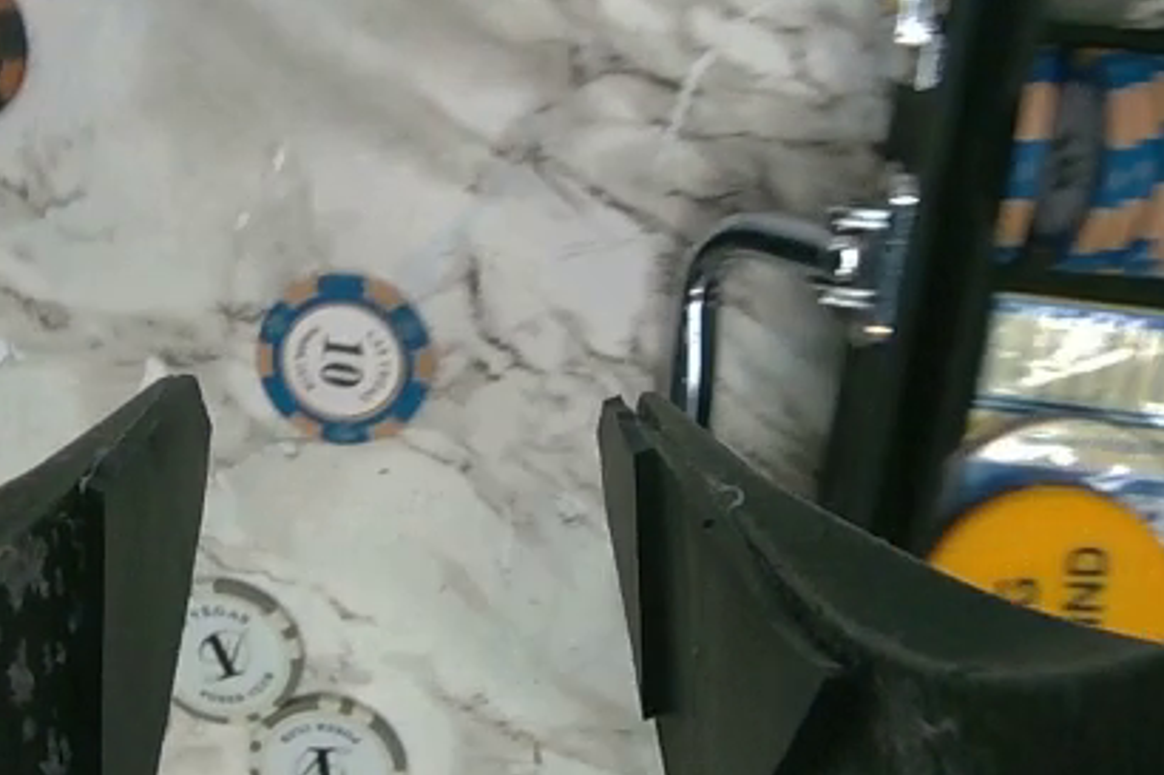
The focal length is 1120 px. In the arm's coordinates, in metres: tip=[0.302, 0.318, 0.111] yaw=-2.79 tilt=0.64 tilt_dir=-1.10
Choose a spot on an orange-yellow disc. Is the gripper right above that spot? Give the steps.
Orange-yellow disc: at (1057, 549)
Spot straight below the gripper: (468, 258)
Error right in the picture ≈ 0.113 m
Error up in the picture ≈ -0.048 m
Picture right, in the arm's axes = (cos(yaw), sin(yaw)) = (cos(-2.79), sin(-2.79)) = (-0.939, -0.344)
Picture up, in the arm's axes = (-sin(yaw), cos(yaw)) = (0.344, -0.939)
Move = error right * picture right + error up * picture up = 0.113 * (-0.939, -0.344) + (-0.048) * (0.344, -0.939) = (-0.123, 0.006) m
Target = tip + move = (0.302, 0.318) + (-0.123, 0.006) = (0.179, 0.324) m
Length of the move = sqrt((-0.123)^2 + 0.006^2) = 0.123 m
Lined up (within 0.02 m)? 0.123 >= 0.02, so no
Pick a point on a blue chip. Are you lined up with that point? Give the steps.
Blue chip: at (344, 356)
Spot straight below the gripper: (468, 258)
Error right in the picture ≈ -0.029 m
Error up in the picture ≈ -0.023 m
Picture right, in the arm's axes = (cos(yaw), sin(yaw)) = (cos(-2.79), sin(-2.79)) = (-0.939, -0.344)
Picture up, in the arm's axes = (-sin(yaw), cos(yaw)) = (0.344, -0.939)
Move = error right * picture right + error up * picture up = -0.029 * (-0.939, -0.344) + (-0.023) * (0.344, -0.939) = (0.019, 0.032) m
Target = tip + move = (0.302, 0.318) + (0.019, 0.032) = (0.321, 0.350) m
Length of the move = sqrt(0.019^2 + 0.032^2) = 0.037 m
Lined up (within 0.02 m)? 0.037 >= 0.02, so no
